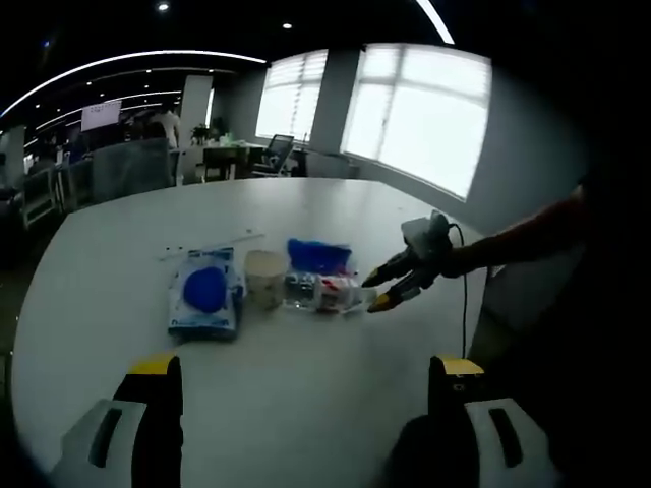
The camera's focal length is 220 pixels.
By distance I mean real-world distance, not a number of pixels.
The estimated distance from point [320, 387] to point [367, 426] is 0.09 metres.
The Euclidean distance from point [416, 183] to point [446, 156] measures 0.45 metres.
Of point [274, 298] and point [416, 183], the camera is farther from point [416, 183].
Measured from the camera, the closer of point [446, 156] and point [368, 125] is point [446, 156].
